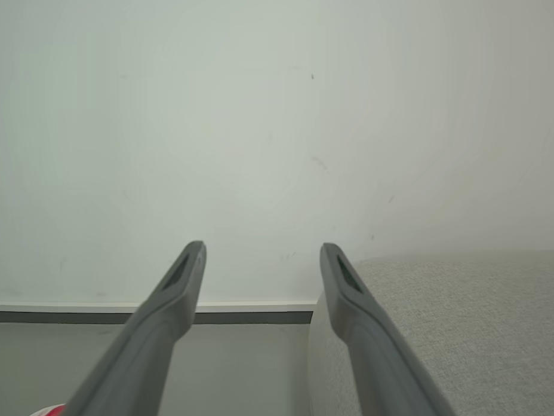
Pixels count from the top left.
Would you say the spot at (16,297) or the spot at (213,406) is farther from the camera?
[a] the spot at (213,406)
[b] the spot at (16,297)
[b]

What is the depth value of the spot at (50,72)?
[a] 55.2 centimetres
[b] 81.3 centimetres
[a]

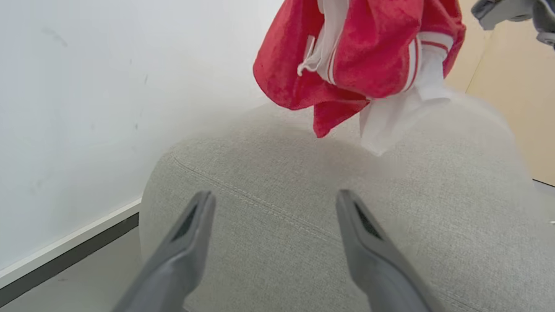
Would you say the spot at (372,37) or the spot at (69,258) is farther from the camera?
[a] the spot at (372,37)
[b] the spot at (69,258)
[b]

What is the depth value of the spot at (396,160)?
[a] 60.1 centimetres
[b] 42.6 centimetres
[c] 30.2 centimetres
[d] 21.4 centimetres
[b]

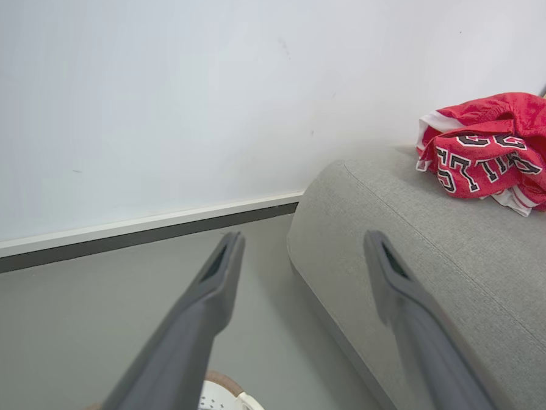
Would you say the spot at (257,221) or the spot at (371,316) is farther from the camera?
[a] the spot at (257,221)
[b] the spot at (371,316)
[a]

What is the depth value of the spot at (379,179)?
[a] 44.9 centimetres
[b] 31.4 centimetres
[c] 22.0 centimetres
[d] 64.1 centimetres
[a]

